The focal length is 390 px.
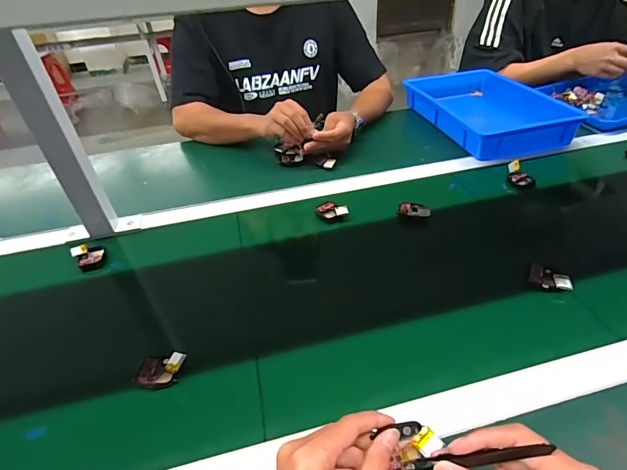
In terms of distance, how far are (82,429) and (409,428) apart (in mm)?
341

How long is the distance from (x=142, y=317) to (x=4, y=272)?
9.04 inches

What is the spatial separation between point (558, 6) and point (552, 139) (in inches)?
22.72

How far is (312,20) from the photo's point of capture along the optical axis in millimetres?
889

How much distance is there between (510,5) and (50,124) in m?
1.08

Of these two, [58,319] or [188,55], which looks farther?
[188,55]

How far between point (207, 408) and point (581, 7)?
1375mm

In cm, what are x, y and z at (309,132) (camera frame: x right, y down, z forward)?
(-0.7, -19.5, 73.7)

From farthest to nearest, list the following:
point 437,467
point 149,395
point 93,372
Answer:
point 93,372 > point 149,395 > point 437,467

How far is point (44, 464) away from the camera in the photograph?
41.1 centimetres

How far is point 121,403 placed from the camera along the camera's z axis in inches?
16.75

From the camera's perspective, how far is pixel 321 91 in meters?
0.98

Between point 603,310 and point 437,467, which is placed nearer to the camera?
point 437,467

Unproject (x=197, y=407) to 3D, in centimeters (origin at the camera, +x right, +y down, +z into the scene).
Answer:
(-12.3, 18.3, 41.8)

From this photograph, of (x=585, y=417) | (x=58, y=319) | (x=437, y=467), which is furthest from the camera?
(x=58, y=319)

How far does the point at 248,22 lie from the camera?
2.797ft

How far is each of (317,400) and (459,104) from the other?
944 millimetres

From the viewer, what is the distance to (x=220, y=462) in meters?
0.36

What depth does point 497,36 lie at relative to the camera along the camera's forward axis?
1.03 metres

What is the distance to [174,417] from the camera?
41.8 centimetres

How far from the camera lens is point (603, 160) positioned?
745mm

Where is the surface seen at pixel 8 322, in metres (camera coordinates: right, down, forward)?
(-0.436, 0.125, 0.575)

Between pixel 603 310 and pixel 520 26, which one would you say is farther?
pixel 520 26
